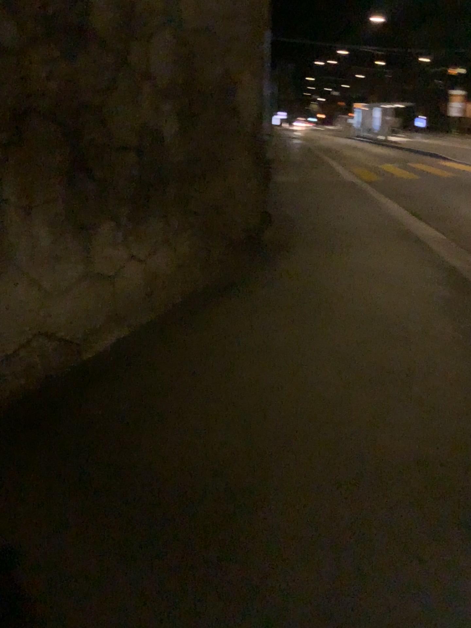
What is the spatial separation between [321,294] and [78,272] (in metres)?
2.24

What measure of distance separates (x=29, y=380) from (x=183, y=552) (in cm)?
143

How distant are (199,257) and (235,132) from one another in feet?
3.88

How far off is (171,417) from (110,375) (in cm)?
59

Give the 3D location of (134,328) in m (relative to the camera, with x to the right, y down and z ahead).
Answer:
(-0.71, 0.15, 3.68)

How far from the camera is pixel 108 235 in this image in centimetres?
323

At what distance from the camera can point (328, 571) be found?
1755mm

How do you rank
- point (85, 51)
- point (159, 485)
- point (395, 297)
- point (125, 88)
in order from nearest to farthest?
point (159, 485) < point (85, 51) < point (125, 88) < point (395, 297)

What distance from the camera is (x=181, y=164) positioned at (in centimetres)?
402

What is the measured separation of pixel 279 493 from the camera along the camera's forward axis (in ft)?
6.95

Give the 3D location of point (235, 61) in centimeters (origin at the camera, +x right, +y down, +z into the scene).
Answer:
(1, -214, 452)

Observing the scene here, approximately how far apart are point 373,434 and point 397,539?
2.22 ft

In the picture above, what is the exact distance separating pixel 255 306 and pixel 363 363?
1.19m

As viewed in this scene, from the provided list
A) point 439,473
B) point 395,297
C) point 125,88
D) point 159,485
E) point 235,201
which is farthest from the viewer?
point 235,201

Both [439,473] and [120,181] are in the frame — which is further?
[120,181]

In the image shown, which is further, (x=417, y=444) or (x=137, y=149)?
(x=137, y=149)

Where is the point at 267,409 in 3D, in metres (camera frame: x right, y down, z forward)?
(0.17, 0.54, 2.72)

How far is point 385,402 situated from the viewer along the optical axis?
283 centimetres

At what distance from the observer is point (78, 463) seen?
88.6 inches

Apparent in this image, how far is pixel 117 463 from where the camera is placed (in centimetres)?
226

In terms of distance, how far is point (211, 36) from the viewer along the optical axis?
424 centimetres

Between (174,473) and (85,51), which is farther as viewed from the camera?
(85,51)

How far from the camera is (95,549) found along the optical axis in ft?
5.94
